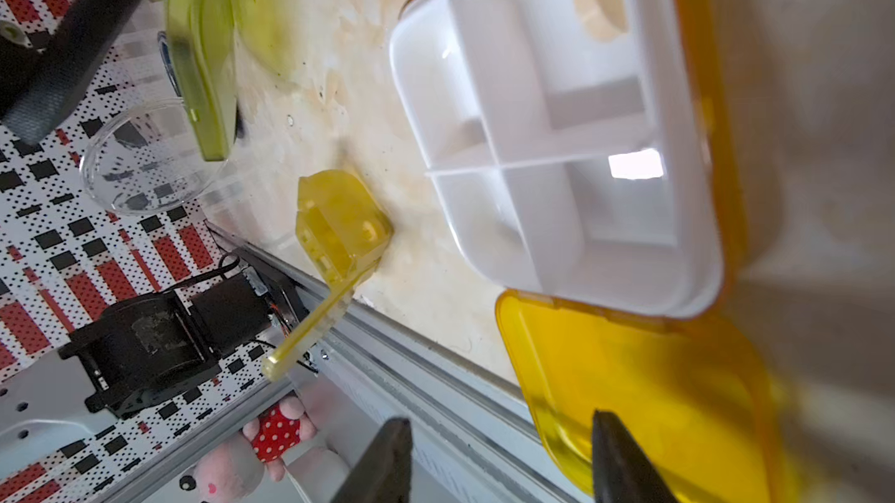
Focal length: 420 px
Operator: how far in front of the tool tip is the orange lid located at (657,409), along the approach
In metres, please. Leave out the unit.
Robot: 0.012
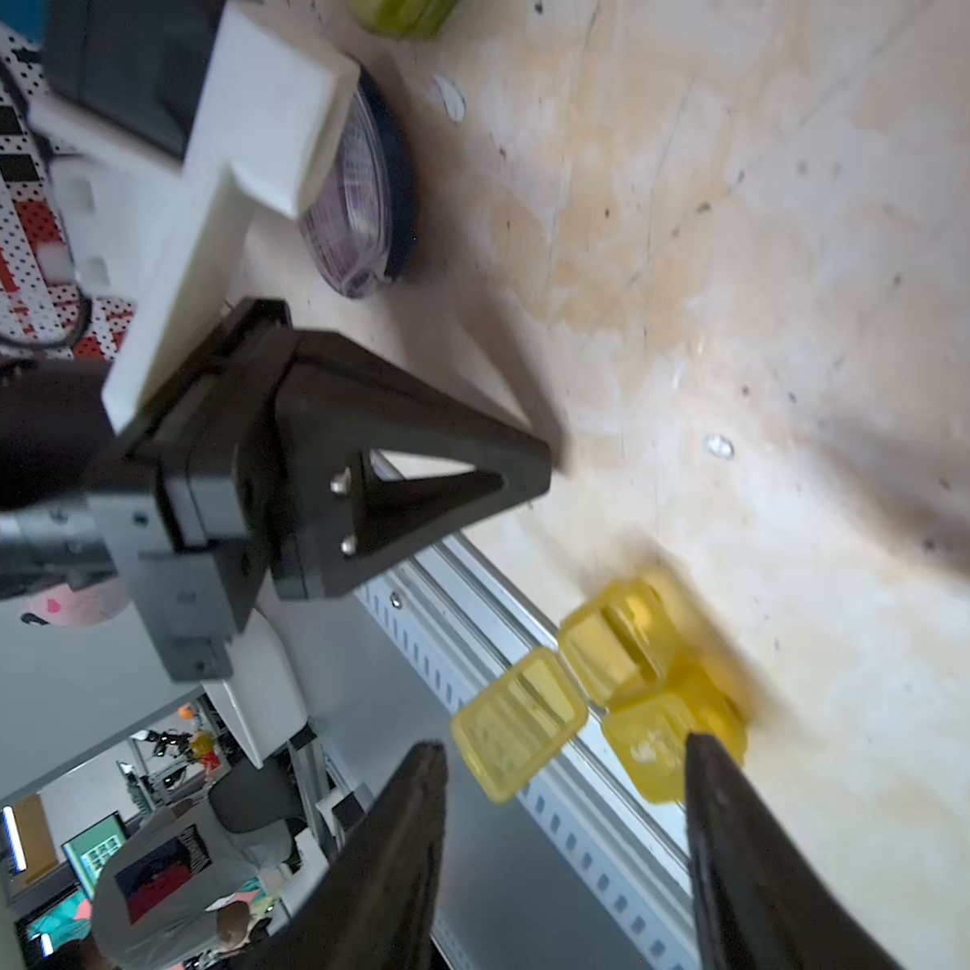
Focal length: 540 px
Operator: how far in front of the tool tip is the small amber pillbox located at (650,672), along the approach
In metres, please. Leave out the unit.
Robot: 0.059
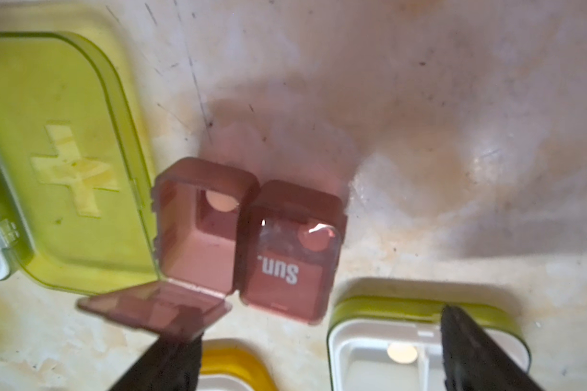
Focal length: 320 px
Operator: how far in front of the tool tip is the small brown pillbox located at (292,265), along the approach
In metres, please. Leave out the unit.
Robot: 0.009
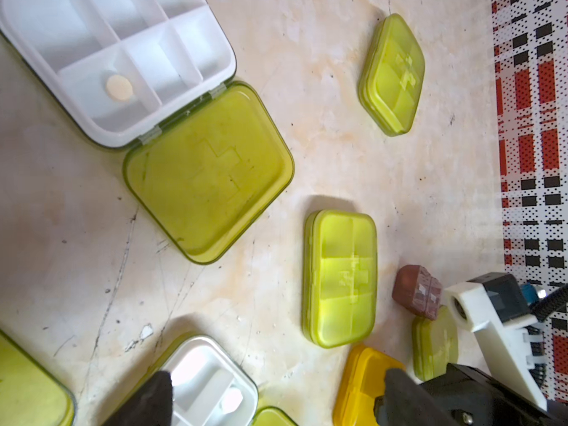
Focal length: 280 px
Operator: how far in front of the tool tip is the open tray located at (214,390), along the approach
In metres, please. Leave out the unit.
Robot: 0.038
